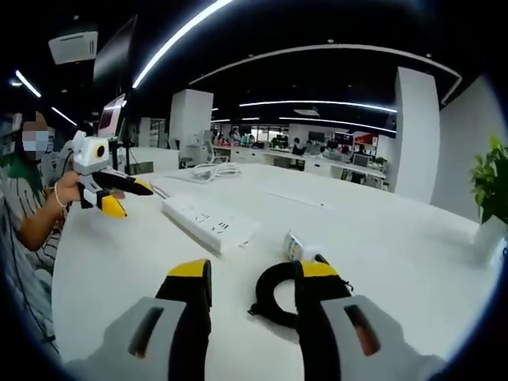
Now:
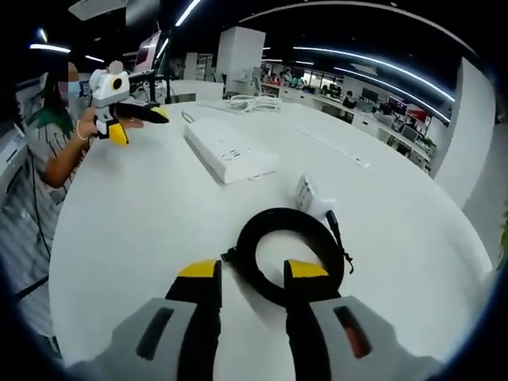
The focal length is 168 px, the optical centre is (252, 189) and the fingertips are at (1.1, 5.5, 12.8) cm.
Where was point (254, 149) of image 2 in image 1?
[236, 219]
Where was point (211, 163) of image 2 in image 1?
[202, 237]
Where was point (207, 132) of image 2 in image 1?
[188, 207]
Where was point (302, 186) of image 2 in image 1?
[289, 242]
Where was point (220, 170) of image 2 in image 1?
[214, 243]
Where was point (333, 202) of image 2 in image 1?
[320, 248]
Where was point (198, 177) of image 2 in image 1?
[193, 251]
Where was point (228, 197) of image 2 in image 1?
[230, 264]
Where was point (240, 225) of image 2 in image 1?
[251, 284]
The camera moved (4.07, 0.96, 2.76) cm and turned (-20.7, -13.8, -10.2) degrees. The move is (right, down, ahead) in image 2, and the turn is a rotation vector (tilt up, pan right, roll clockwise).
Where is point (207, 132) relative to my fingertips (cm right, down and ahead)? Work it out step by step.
In image 1: (188, 207)
Lens distortion: small
Without the rotation = (188, 207) rotated by (20.7, 13.8, 10.2) degrees = (233, 138)
Disparity in x = 233 - 207 = 26 px
Pixels from centre = 233 - 252 = -19 px
Depth = (focal length × move right - pixels from centre × move ahead) / disparity = (168 × 4.07 - (-19) × 2.76) / 26 = (683.76 - (-52.44)) / 26 = 736.2 / 26 = 28.3 cm
Right of the camera ≈ -8.2 cm
Down from the camera ≈ -10.4 cm
From the fingertips = (right, down, depth) - fingertips = (-8.2, -10.4, 28.3) - (1.1, 5.5, 12.8) = (-9.3, -15.9, 15.5) cm
Between the fingers? no
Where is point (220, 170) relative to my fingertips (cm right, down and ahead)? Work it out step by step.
In image 1: (214, 243)
Lens distortion: small
Without the rotation = (214, 243) rotated by (20.7, 13.8, 10.2) degrees = (253, 176)
Disparity in x = 253 - 220 = 33 px
Pixels from centre = 253 - 252 = 1 px
Depth = (focal length × move right - pixels from centre × move ahead) / disparity = (168 × 4.07 - 1 × 2.76) / 33 = (683.76 - 2.76) / 33 = 681 / 33 = 20.6 cm
Right of the camera ≈ -4.1 cm
Down from the camera ≈ -2.4 cm
From the fingertips = (right, down, depth) - fingertips = (-4.1, -2.4, 20.6) - (1.1, 5.5, 12.8) = (-5.2, -7.9, 7.8) cm
Between the fingers? no
